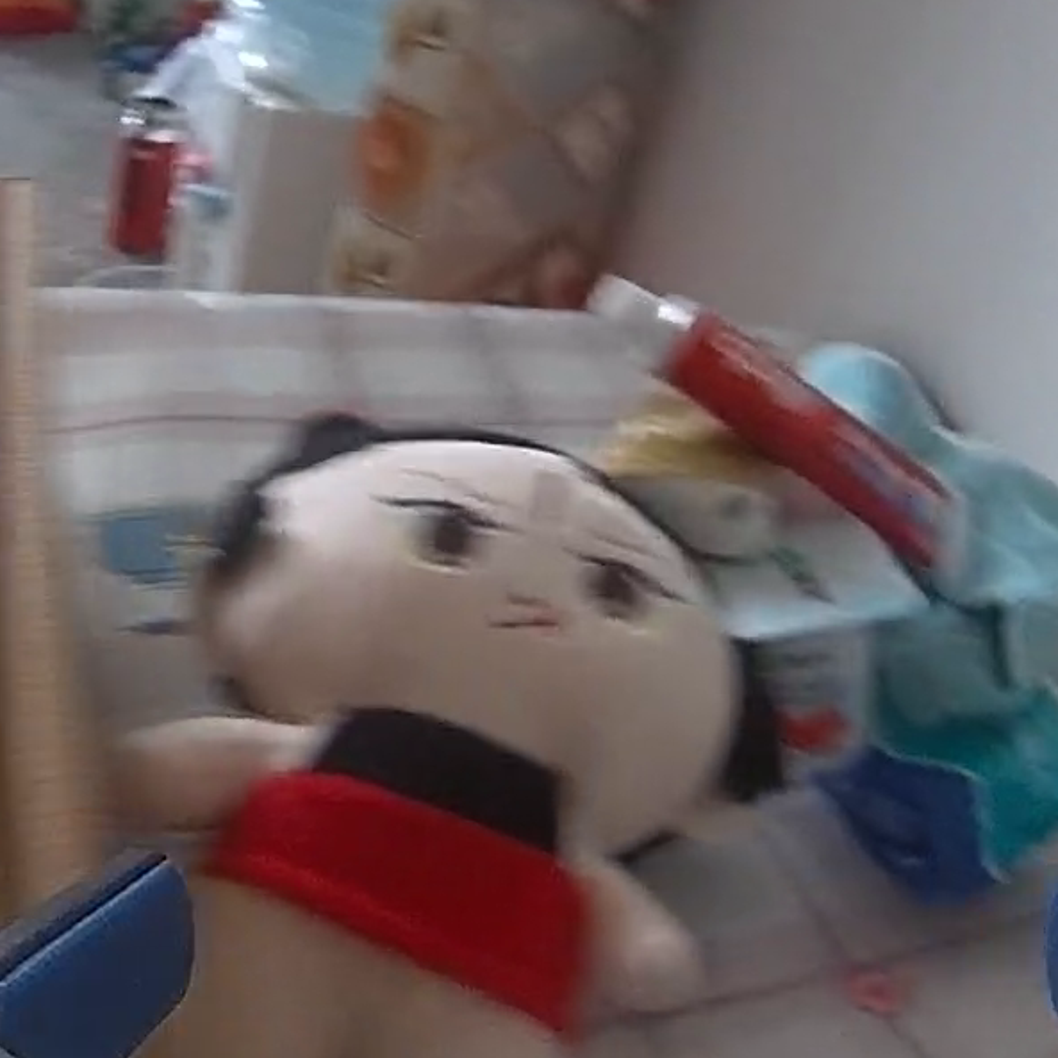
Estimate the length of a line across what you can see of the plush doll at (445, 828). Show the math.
True size ≈ 12.3 cm
Endpoints: (166, 726), (664, 909)
Size in the image = √((664 - 166)² + (909 - 726)²) = 531 px
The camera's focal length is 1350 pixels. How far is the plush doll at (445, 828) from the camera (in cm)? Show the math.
Depth = focal length · true size / size in the image = 1350 · 12.3 / 531 = 31.3 cm
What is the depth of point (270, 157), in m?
1.076
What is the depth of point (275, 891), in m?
0.276
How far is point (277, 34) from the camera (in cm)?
106.4
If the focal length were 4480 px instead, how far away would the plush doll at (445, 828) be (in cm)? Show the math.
Depth = focal length · true size / size in the image = 4480 · 12.3 / 531 = 103.8 cm
